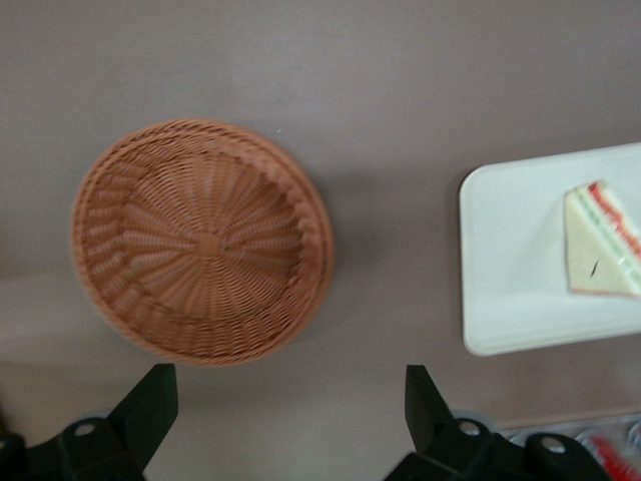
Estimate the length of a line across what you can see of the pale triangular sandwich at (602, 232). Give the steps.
True span ≈ 14.0 cm
Edge pixels: (602, 181), (602, 294)
Apparent span = 294 − 181 = 113 px
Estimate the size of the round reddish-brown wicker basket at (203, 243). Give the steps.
True span ≈ 28.7 cm
Edge pixels: (72, 242), (332, 242)
Apparent span = 332 − 72 = 260 px
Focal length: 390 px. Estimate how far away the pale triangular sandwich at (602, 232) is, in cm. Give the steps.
Distance = focal length × true span ÷ apparent span = 390 × 14.0 ÷ 113 = 48.3 cm
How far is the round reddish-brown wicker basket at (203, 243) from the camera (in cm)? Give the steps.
Distance = focal length × true span ÷ apparent span = 390 × 28.7 ÷ 260 = 43.0 cm
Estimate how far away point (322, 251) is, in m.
0.442
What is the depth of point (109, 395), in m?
0.554
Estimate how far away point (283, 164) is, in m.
0.408
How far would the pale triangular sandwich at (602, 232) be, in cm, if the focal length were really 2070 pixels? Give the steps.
Distance = focal length × true span ÷ apparent span = 2070 × 14.0 ÷ 113 = 256.5 cm
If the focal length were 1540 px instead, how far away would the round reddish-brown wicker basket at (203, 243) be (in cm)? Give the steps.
Distance = focal length × true span ÷ apparent span = 1540 × 28.7 ÷ 260 = 170.0 cm
